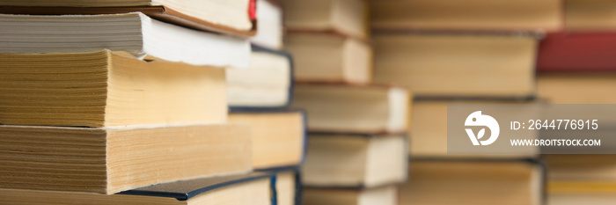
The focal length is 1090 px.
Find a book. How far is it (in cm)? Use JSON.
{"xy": [457, 62], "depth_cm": 93.4}
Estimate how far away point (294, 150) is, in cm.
76.8
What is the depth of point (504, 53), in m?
0.928
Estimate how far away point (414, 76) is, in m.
0.940
